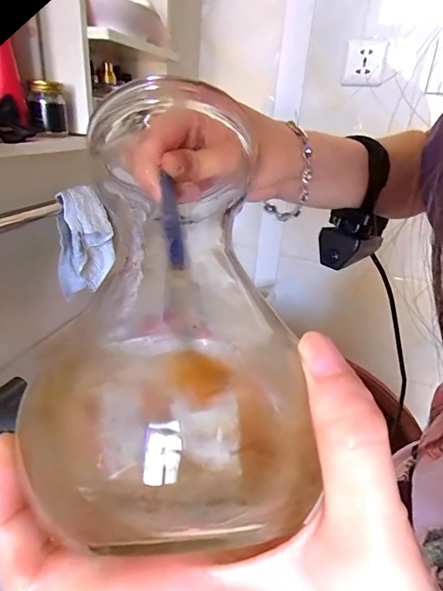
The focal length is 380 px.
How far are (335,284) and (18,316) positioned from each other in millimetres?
768

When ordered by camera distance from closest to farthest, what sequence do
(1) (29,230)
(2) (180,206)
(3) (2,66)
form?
(2) (180,206), (3) (2,66), (1) (29,230)

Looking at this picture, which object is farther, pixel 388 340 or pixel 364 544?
pixel 388 340

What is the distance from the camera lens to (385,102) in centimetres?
81.4

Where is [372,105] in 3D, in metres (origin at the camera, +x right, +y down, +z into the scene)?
(0.330, -0.413, 0.821)

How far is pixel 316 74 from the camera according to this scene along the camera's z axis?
0.802 m

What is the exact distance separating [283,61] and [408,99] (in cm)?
27.9

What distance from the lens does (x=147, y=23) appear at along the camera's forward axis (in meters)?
0.470

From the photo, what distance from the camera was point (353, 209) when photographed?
30.5 centimetres

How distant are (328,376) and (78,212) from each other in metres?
0.429

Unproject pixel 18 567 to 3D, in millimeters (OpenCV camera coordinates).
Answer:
(-50, 67, 93)

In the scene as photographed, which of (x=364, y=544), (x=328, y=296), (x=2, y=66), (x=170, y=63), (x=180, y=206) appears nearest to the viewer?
(x=364, y=544)

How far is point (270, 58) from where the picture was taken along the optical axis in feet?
3.226

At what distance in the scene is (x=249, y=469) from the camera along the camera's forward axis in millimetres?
124

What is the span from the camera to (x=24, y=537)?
0.313 feet

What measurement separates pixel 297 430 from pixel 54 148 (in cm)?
38.3

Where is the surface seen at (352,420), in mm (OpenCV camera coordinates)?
(30, 28, 85)

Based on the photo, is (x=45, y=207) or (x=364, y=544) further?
(x=45, y=207)

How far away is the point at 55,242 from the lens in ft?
1.602

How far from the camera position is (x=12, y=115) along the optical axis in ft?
1.173

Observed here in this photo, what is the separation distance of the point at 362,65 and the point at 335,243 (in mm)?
695

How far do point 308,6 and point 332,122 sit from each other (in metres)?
0.238

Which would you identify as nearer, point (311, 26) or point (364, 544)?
point (364, 544)
